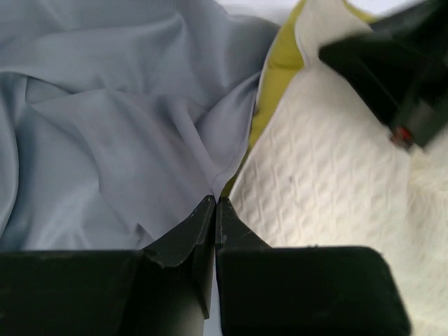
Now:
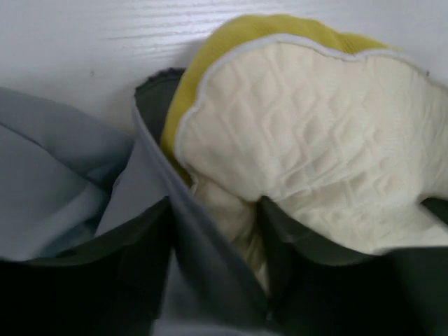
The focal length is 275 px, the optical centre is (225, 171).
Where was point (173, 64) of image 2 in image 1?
out of view
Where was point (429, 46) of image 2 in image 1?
out of view
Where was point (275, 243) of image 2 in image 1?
on the gripper
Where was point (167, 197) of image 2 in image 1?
moved
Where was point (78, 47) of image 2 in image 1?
out of view
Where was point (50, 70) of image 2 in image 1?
out of view
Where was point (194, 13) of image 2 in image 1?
out of view
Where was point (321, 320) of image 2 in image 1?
on the gripper
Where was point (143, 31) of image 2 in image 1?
out of view
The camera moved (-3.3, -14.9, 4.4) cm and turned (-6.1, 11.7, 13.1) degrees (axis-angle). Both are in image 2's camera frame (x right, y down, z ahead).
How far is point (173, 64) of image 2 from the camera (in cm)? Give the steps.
Same point in image 1: out of view, so can't triangulate
Estimated depth ≈ 17.4 cm
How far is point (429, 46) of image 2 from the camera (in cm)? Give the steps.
Same point in image 1: out of view, so can't triangulate
Estimated depth ≈ 22.5 cm
